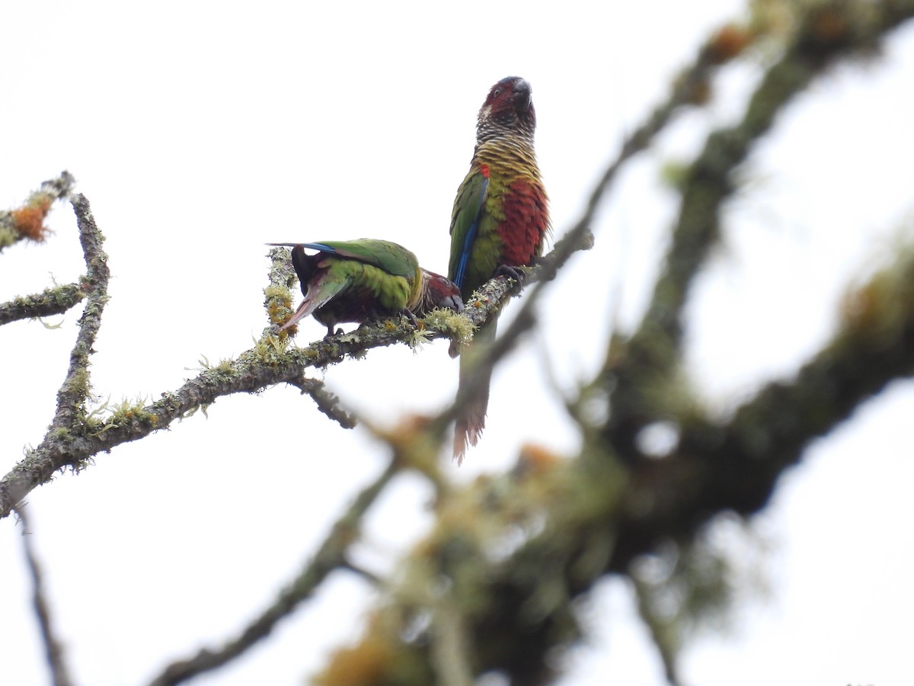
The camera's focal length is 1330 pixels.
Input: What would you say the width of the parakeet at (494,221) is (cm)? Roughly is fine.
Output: 6cm
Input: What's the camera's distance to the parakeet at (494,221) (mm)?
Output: 827mm
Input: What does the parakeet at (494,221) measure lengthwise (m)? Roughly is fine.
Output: 0.24m
